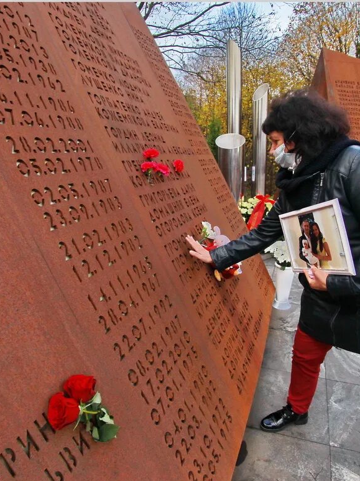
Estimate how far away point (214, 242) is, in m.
2.379
